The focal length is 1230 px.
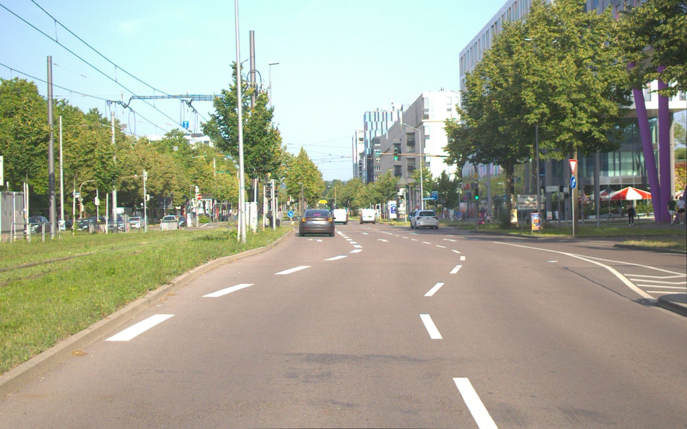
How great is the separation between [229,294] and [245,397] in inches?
402

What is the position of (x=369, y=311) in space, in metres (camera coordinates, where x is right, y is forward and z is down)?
(0.38, 16.61, 1.37)

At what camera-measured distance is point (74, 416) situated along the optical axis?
837 cm

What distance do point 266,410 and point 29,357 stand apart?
2.90 metres

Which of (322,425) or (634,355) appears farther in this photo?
(634,355)

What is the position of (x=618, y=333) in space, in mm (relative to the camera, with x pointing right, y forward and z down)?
(3169, 14000, 1400)

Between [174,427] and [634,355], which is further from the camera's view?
[634,355]

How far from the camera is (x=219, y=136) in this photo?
1753 inches

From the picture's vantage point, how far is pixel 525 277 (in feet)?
76.8

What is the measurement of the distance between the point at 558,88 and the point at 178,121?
19.1 meters

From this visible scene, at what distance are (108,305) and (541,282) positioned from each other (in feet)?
31.0

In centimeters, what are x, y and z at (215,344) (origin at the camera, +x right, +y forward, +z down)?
(-132, 1295, 141)

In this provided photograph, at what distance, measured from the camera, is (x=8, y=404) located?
9.02 metres

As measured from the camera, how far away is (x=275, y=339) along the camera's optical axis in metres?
13.3

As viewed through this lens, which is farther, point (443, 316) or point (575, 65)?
point (575, 65)

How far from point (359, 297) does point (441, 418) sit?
34.4 ft

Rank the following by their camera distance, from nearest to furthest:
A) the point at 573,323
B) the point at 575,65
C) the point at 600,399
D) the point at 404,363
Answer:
the point at 600,399, the point at 404,363, the point at 573,323, the point at 575,65

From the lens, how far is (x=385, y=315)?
16.1 m

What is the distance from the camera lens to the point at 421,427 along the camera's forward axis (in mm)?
8145

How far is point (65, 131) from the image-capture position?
190ft

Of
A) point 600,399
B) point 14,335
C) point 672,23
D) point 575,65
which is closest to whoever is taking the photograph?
point 600,399

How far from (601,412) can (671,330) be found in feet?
19.2

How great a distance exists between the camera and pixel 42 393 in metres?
9.50
